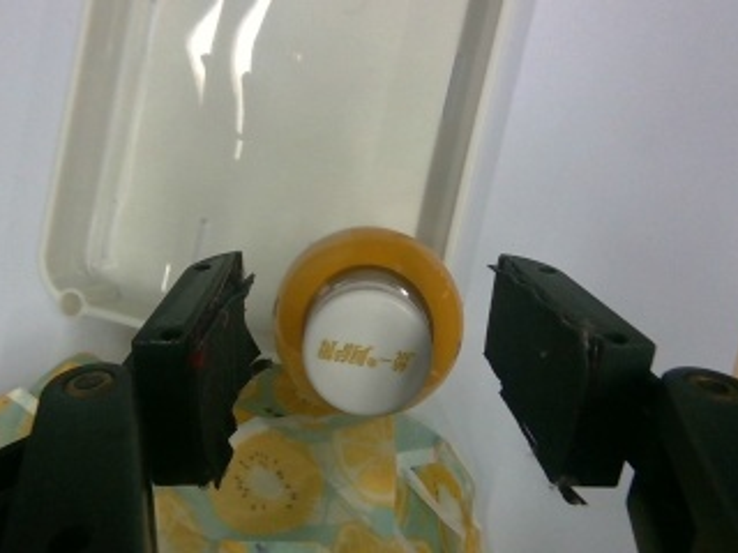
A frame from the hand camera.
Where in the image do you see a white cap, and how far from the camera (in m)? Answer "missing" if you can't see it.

(370, 339), 0.108 metres

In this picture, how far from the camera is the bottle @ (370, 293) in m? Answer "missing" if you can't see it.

0.108 metres or so.

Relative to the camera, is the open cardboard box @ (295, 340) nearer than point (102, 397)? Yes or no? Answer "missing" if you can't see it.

missing

